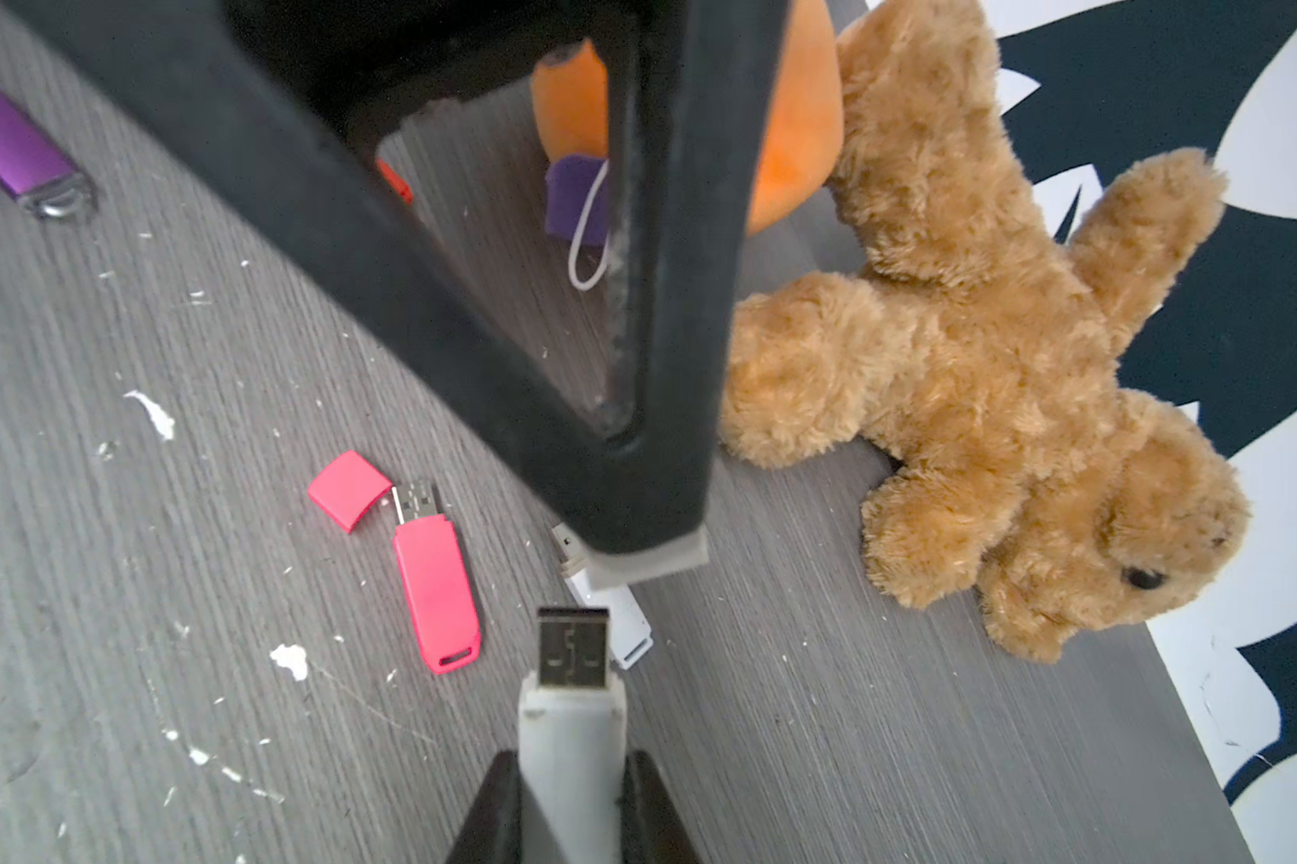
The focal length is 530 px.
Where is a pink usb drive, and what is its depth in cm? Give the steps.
Position in the image: (437, 586)
Opposite edges: (403, 583), (464, 568)
Span in pixels = sqrt((464 - 403)^2 + (583 - 568)^2) = 63 px
True span: about 1.8 cm
Distance from the camera = focal length * true span / span in pixels = 530 * 1.8 / 63 = 15.1 cm
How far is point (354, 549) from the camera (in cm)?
16.2
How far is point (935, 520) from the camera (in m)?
0.241
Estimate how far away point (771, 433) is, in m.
0.178
